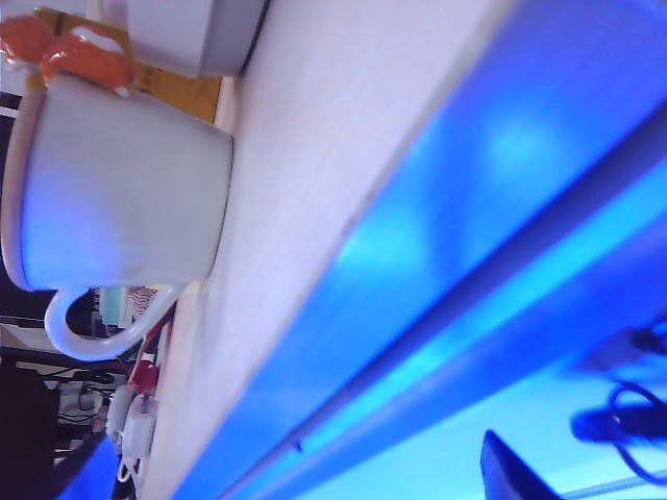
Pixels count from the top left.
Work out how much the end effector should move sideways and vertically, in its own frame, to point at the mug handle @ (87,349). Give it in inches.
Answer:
4.7 inches to the left, then 3.3 inches down
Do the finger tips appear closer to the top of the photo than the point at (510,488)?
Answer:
yes
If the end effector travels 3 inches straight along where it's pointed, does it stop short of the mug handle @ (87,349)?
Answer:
yes
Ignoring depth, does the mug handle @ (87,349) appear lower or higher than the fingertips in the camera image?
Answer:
higher
